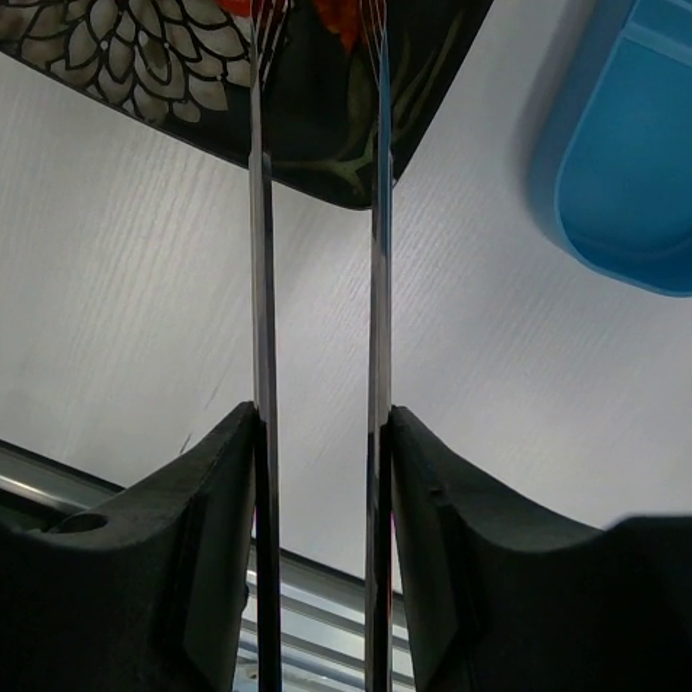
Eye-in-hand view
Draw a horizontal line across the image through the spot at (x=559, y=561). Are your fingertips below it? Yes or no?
No.

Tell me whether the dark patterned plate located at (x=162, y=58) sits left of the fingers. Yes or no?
Yes.

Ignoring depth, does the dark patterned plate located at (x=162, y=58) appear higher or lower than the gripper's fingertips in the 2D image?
Higher.

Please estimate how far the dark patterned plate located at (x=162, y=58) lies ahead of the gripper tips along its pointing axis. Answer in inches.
Approximately 6.0 in.

